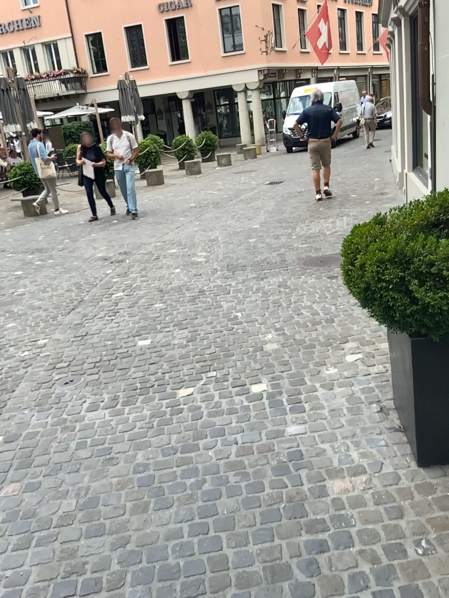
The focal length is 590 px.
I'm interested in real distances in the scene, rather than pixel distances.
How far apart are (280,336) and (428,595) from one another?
8.48 feet

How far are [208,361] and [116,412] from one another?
804 mm

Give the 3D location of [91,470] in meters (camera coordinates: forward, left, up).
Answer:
(2.95, 0.66, -0.85)

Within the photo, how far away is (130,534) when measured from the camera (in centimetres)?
242

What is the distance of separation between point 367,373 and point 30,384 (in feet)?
7.60

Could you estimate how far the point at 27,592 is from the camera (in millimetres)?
2186

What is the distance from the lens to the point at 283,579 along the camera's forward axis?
206 cm

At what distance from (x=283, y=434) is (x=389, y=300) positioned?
1027 mm

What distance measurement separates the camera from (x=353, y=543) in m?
2.18

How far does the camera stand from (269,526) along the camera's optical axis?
2352 millimetres

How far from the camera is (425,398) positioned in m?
2.44

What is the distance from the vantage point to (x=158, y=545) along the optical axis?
7.63 ft

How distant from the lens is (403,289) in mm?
2338

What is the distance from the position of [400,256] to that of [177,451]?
1495 millimetres

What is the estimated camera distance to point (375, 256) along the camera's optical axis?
2383 mm

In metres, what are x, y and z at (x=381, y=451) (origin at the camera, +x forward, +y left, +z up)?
(2.75, -0.73, -0.71)

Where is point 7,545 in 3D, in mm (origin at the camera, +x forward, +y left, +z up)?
(2466, 897, -1023)

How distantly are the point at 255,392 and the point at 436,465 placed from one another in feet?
4.19
